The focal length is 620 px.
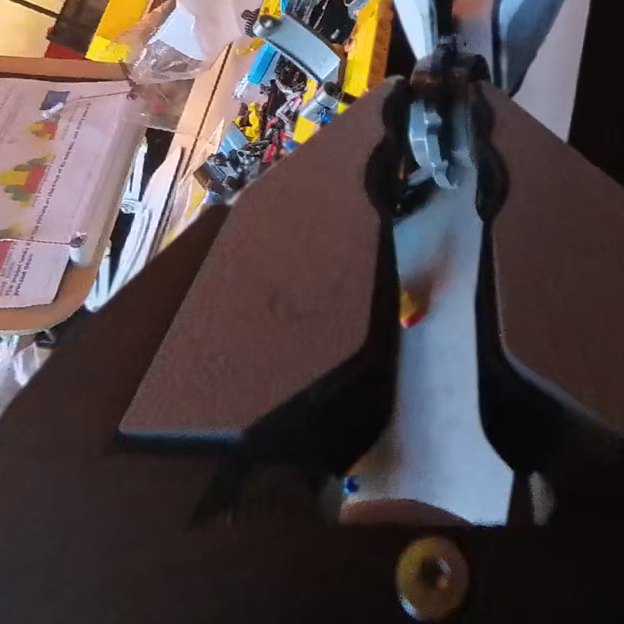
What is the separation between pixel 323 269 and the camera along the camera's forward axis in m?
0.09

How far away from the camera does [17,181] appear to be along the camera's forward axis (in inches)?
26.93

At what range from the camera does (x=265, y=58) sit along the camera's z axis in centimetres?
51.2

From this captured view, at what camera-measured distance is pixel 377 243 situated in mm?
90

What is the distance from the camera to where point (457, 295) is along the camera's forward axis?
207 mm

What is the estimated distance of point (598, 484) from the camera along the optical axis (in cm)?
6.1

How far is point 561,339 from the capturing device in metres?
0.07

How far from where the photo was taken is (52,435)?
7.6cm
